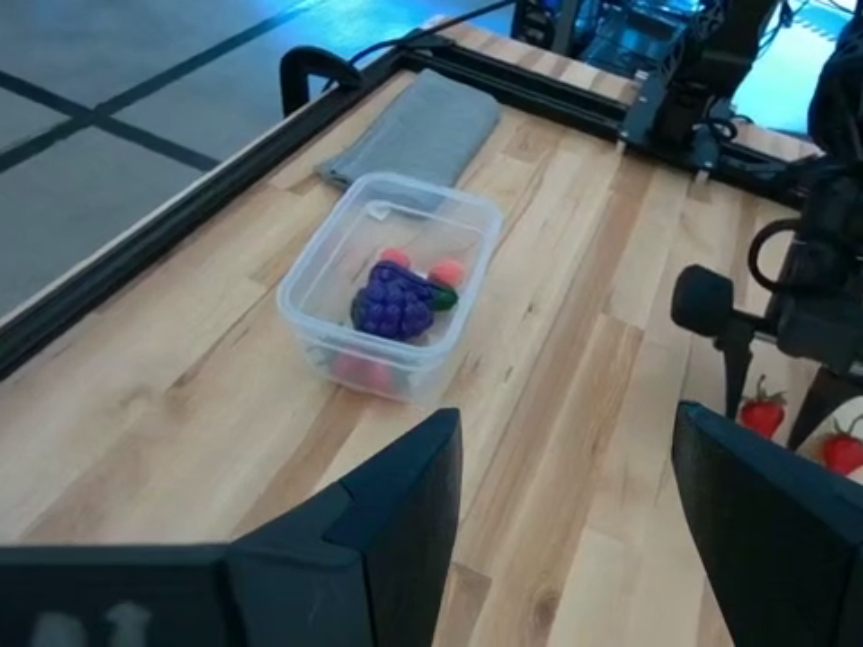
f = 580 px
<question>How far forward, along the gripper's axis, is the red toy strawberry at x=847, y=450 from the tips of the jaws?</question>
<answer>298 mm</answer>
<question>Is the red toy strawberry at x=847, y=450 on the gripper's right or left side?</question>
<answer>Right</answer>
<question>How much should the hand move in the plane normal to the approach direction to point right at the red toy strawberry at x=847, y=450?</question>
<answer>252 mm to the right; 188 mm down</answer>
